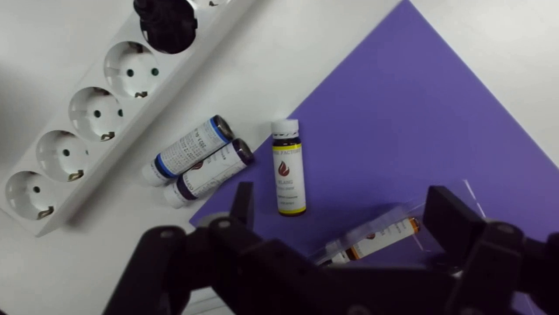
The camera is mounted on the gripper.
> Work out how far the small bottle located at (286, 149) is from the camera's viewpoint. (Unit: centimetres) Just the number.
24.8
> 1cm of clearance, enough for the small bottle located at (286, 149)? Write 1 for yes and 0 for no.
0
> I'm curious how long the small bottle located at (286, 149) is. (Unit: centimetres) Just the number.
7.8
